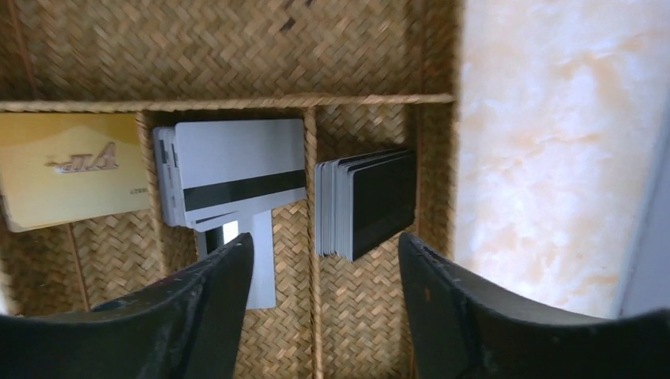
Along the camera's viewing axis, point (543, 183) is 27.7 cm out.
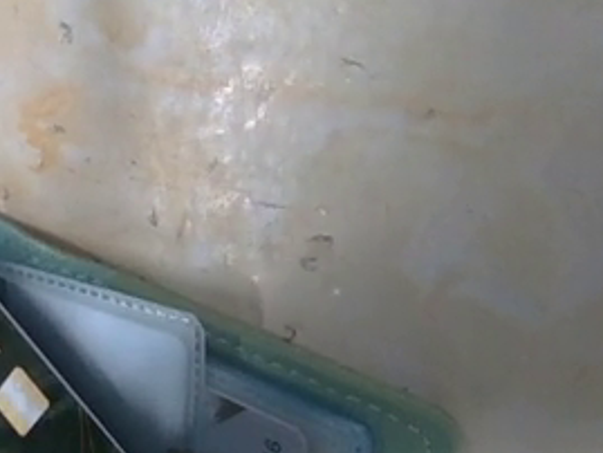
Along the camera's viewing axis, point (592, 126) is 11.6 cm out.
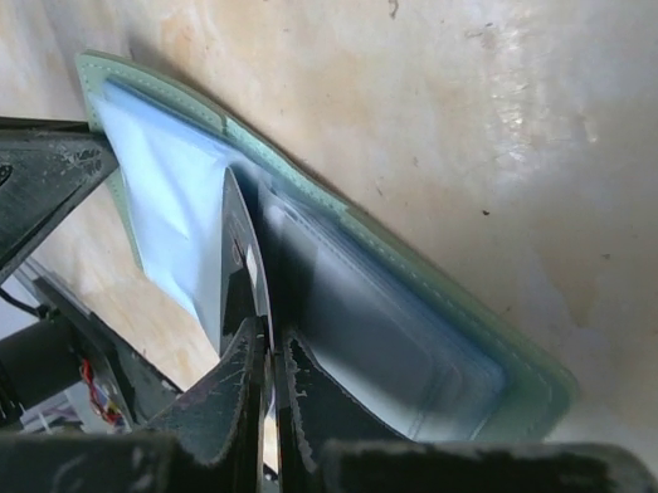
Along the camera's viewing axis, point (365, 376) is 13.4 cm out.
